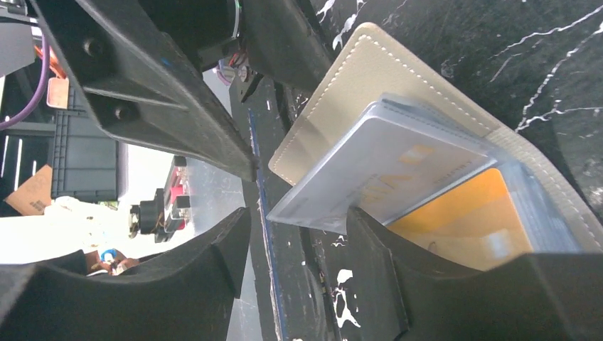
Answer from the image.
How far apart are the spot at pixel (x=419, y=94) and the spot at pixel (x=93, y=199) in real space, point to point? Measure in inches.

My estimate is 90.5 inches.

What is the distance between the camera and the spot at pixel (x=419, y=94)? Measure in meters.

I'd say 0.113 meters.

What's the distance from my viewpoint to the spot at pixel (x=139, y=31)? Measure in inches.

4.0 inches, roughly.

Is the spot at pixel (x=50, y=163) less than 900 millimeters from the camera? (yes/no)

no

